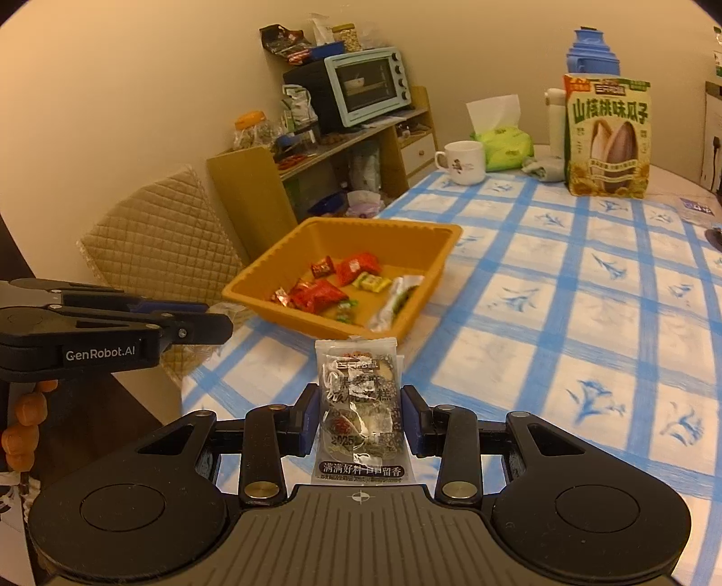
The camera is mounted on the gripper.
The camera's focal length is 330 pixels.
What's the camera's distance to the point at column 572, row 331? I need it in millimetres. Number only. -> 327
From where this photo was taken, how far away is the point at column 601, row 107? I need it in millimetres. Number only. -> 406
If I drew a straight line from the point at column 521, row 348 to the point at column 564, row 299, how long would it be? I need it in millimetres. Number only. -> 104
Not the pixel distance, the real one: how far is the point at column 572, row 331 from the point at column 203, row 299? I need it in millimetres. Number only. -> 1007
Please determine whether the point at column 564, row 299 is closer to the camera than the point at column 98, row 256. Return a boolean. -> true
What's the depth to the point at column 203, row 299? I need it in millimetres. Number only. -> 1005
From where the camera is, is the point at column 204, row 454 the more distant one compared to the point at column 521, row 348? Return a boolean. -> false
